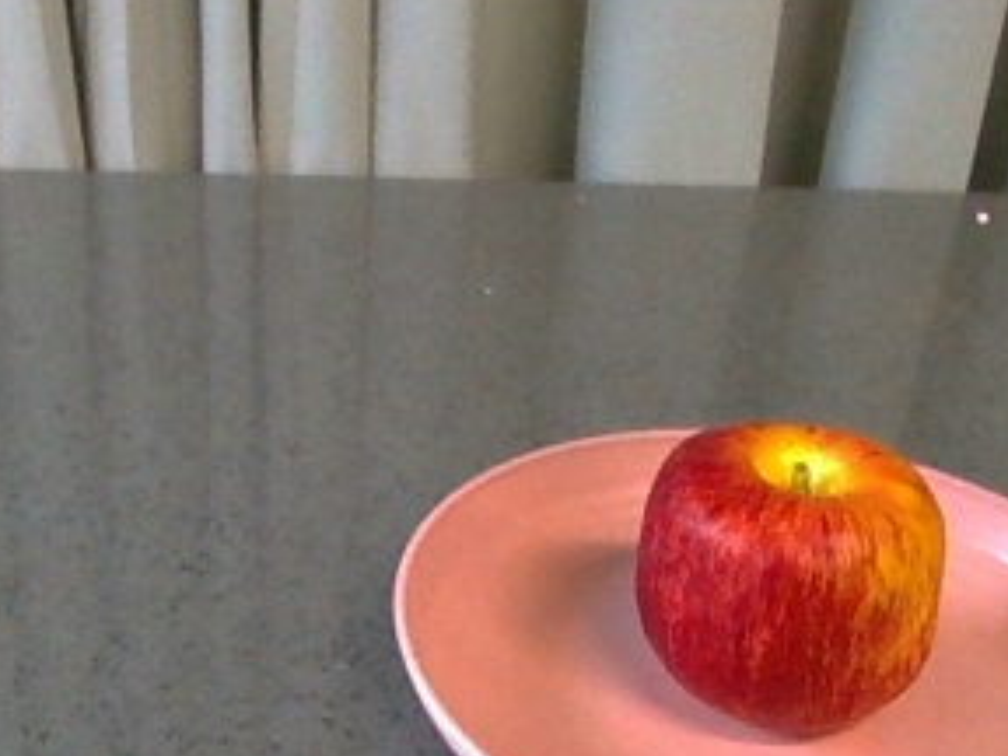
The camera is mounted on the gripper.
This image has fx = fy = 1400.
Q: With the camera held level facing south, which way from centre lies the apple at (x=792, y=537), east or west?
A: west
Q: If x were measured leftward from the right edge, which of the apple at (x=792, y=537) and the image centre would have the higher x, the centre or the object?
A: the centre
